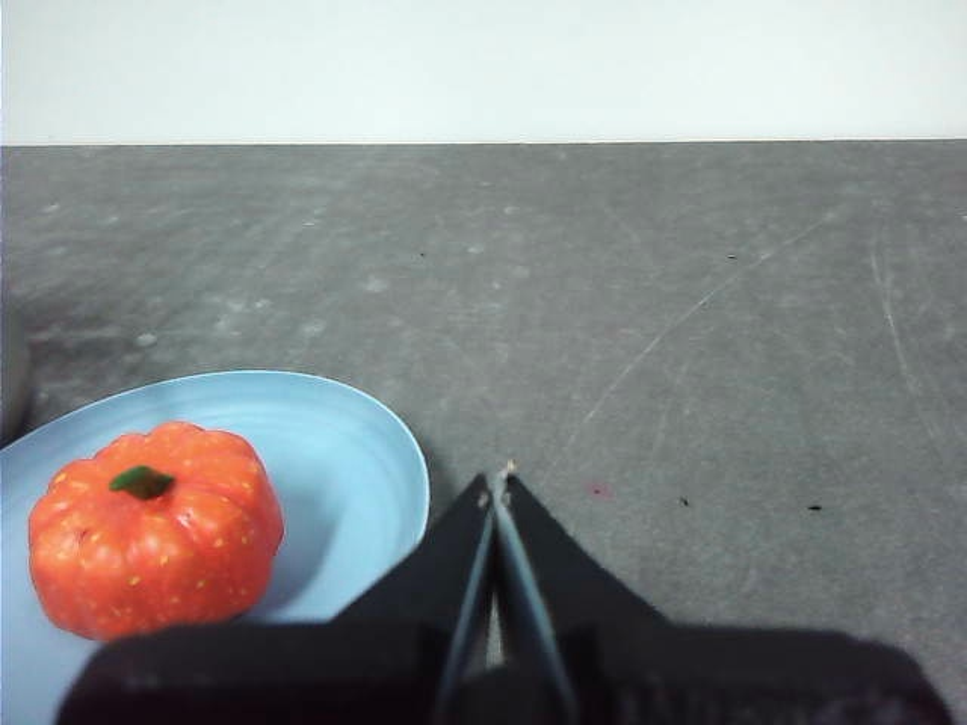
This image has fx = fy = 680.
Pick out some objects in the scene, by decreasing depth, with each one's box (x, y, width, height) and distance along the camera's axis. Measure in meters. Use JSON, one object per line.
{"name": "gray round object", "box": [0, 301, 30, 143], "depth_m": 0.318}
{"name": "light blue plate", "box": [0, 370, 429, 355], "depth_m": 0.305}
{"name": "orange toy pumpkin", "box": [29, 421, 255, 218], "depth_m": 0.217}

